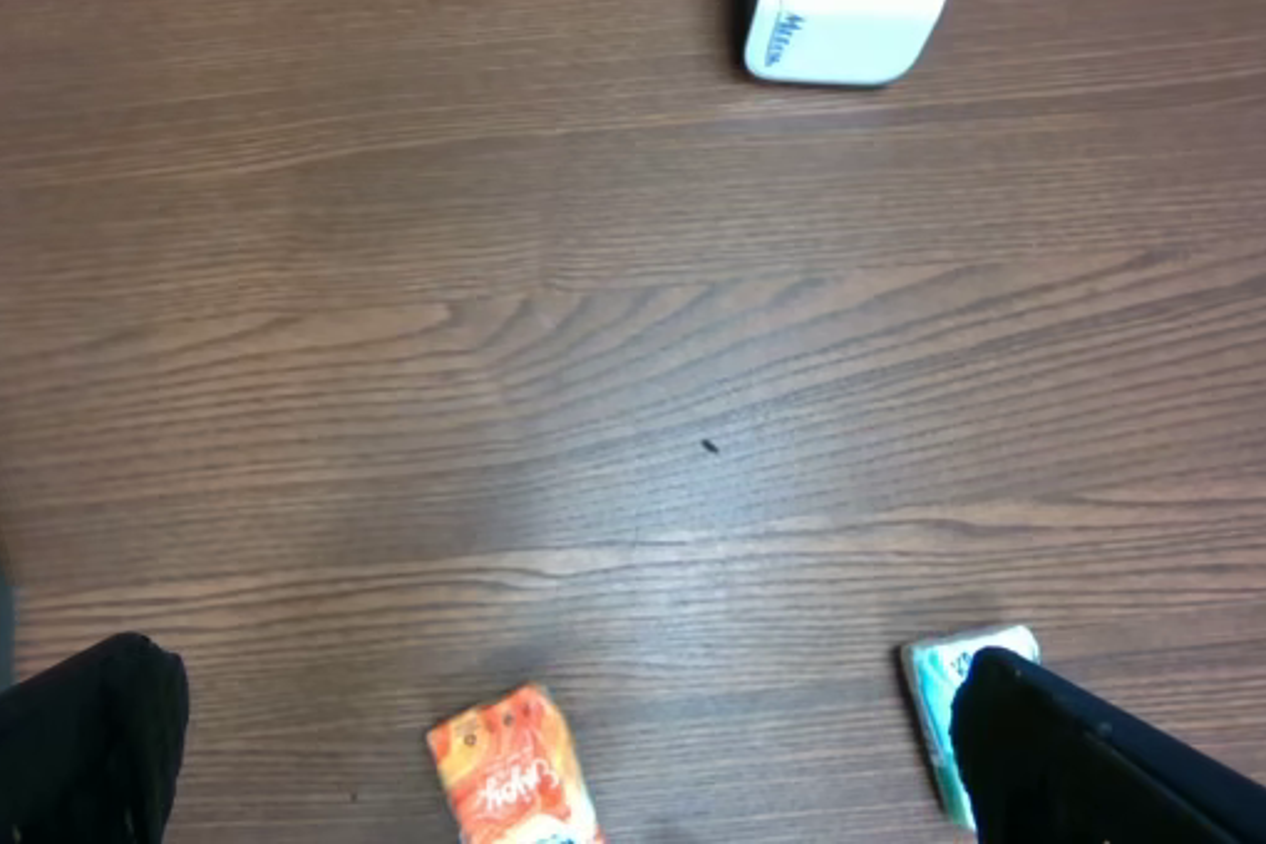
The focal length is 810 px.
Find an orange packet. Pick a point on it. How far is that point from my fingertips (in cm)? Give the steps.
Where the fingertips would meet: pixel (552, 685), depth ≈ 9.5 cm
Orange packet: pixel (502, 745), depth ≈ 32.2 cm
Ahead = object depth − fingertip depth = 32.2 − 9.5 = 22.7 cm
Right of the fingertips ≈ -2.2 cm
Down from the fingertips ≈ 10.5 cm
Straight-line distance = √(ahead² + right² + down²) = √(22.7² + (-2.2)² + 10.5²) = 25.1 cm
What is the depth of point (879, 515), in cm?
37.6
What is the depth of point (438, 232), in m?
0.405
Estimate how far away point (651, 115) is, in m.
0.425
